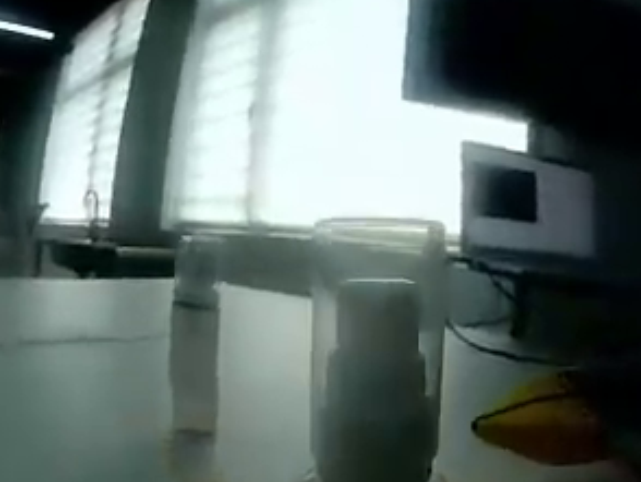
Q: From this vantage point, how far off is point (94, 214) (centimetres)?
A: 297.1
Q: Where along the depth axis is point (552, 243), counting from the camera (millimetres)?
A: 927
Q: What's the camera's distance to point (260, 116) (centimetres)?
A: 195.5
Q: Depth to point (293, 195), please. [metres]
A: 1.788
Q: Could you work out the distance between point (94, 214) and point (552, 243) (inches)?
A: 114.6
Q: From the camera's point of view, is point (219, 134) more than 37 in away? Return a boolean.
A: true
